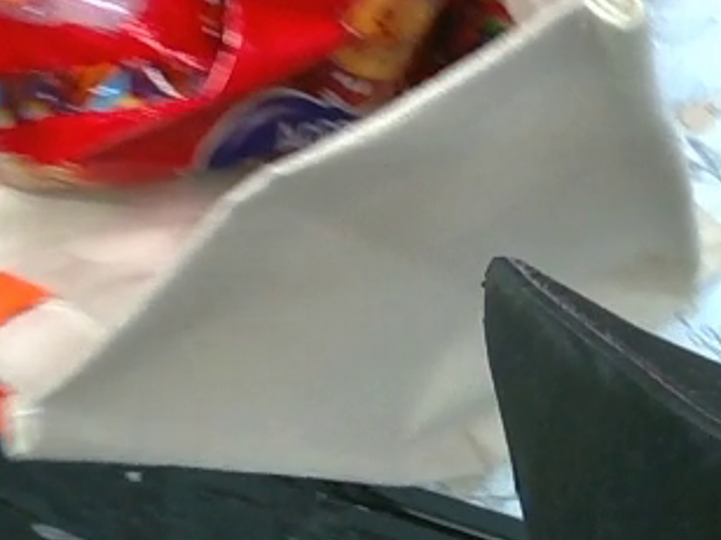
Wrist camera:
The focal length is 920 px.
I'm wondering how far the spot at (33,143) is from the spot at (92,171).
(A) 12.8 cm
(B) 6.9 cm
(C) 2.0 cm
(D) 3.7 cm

(C) 2.0 cm

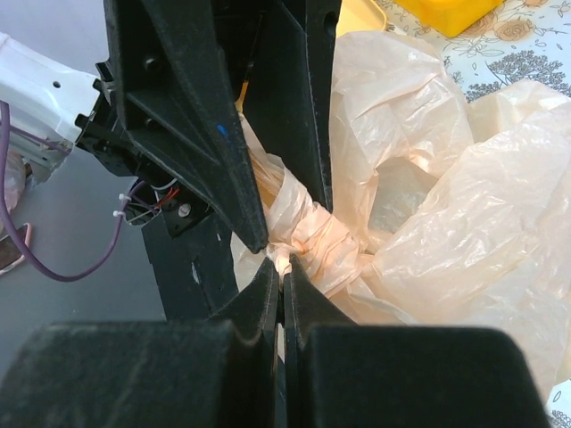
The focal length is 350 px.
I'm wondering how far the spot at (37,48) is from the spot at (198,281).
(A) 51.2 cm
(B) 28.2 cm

(A) 51.2 cm

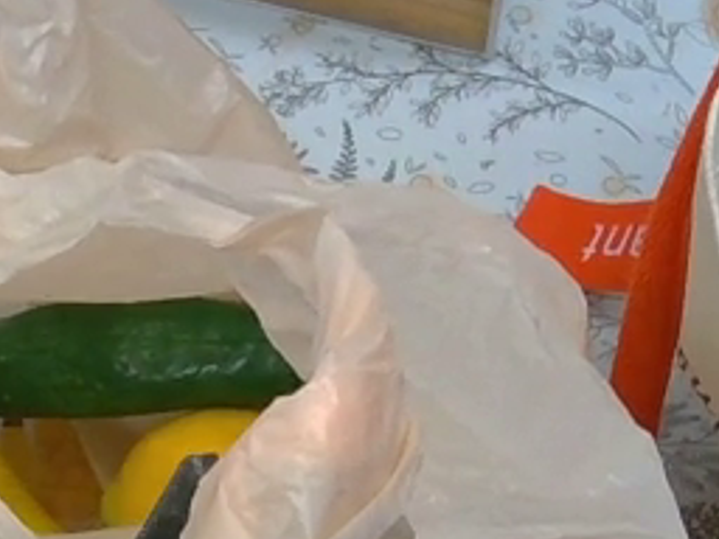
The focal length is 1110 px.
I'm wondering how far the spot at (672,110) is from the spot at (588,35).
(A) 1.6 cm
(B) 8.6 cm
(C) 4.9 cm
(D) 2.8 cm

(C) 4.9 cm

